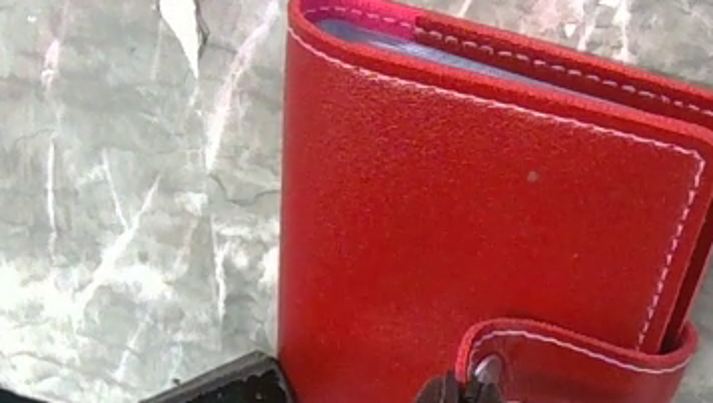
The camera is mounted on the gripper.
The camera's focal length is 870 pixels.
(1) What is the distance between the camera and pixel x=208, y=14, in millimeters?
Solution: 167 millimeters
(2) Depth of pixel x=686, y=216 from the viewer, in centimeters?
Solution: 12.8 centimeters
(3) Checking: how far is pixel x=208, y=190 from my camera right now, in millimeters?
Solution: 185 millimeters
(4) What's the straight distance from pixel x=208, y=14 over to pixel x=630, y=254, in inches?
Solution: 3.4 inches
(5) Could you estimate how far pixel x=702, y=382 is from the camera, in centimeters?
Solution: 15.8 centimeters
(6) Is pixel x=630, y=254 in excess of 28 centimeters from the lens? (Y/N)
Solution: N
